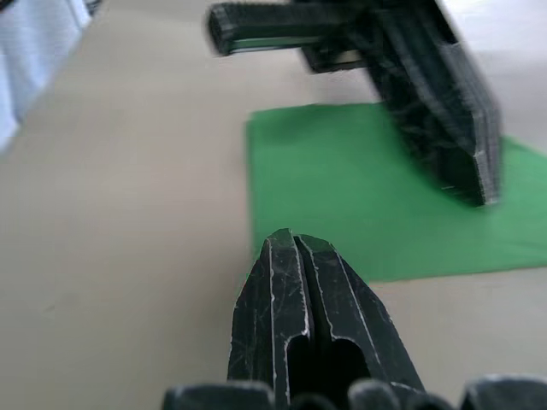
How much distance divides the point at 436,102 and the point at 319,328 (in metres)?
0.086

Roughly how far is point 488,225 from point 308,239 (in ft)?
0.238

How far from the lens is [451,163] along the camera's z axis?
0.361ft

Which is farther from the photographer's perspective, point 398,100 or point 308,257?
point 398,100

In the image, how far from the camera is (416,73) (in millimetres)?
110

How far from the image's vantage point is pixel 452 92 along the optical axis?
105 mm

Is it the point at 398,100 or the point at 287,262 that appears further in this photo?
the point at 398,100

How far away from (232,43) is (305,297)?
9.0 centimetres

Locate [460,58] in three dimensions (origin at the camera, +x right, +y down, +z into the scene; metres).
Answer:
(0.059, -0.045, 0.104)

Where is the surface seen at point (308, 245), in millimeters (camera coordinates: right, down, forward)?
(8, 10, 78)

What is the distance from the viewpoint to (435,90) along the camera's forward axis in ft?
0.353

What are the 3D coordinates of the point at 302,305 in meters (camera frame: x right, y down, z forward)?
(0.005, 0.019, 0.062)

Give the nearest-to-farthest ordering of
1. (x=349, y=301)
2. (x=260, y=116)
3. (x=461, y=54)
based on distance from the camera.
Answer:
(x=349, y=301), (x=461, y=54), (x=260, y=116)

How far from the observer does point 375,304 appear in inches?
2.58

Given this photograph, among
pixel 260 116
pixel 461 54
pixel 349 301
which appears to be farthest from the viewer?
pixel 260 116

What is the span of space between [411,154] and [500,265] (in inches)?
1.95

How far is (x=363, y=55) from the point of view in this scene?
0.123 meters

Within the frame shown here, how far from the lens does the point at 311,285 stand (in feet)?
0.220

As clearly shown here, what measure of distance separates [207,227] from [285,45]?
73mm

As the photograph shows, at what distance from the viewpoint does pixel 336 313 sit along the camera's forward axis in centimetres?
6.1

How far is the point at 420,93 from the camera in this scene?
0.110 m
